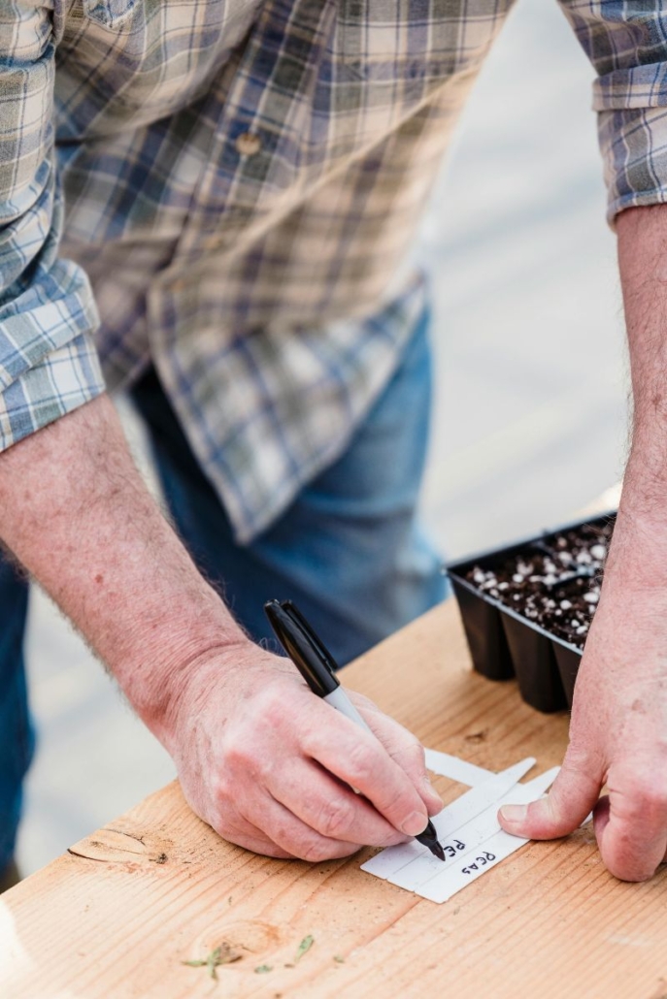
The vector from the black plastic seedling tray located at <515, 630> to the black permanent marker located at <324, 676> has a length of 11.8 cm.
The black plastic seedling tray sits 77.0 cm from the camera.
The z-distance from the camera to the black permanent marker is 68.9 cm.
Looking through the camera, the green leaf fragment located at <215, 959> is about 64.3 cm away.
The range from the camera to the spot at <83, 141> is 86.5 cm.
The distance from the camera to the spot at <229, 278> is 100.7 cm.
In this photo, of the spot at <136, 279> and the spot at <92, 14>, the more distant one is the spot at <136, 279>.
